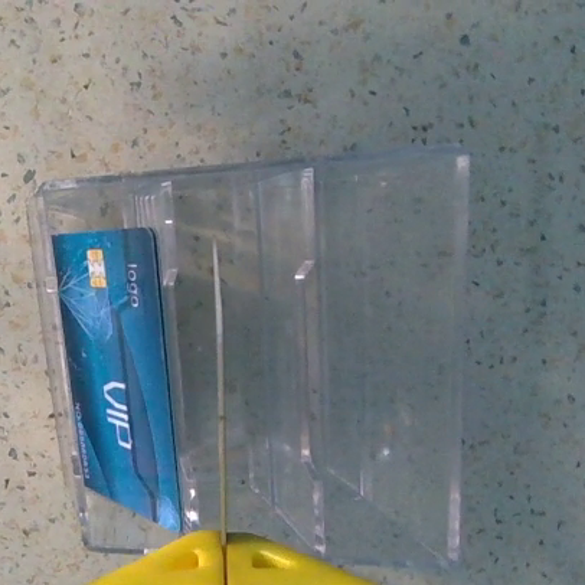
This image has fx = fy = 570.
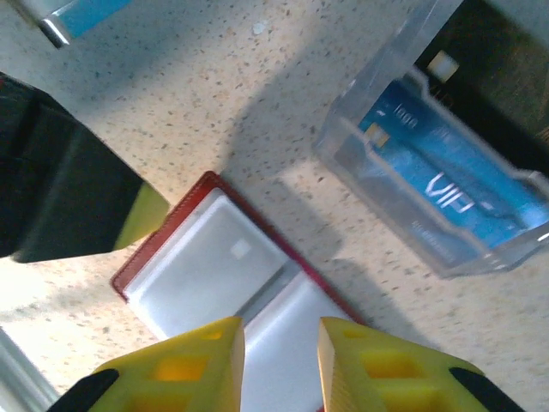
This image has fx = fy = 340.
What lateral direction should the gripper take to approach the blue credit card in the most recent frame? Right
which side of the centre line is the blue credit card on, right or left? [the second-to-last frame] Left
